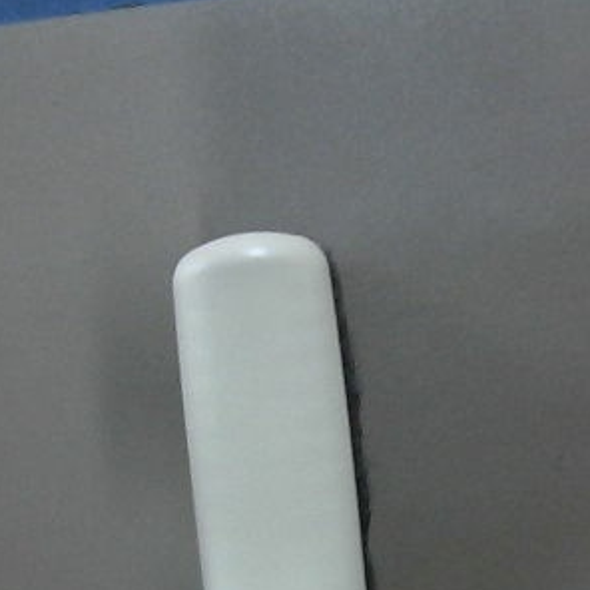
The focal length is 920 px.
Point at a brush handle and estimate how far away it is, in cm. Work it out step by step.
Position in the image: (262, 365)
Edge pixels: (204, 579), (360, 562)
Size in pixels = √((360 − 204)² + (579 − 562)²) = 157 px
Physical size ≈ 3.9 cm
Depth = focal length × physical size ÷ size in pixels = 920 × 3.9 ÷ 157 = 22.9 cm
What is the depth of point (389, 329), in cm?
27.4
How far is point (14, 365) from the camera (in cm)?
28.5
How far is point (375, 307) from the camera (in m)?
0.275
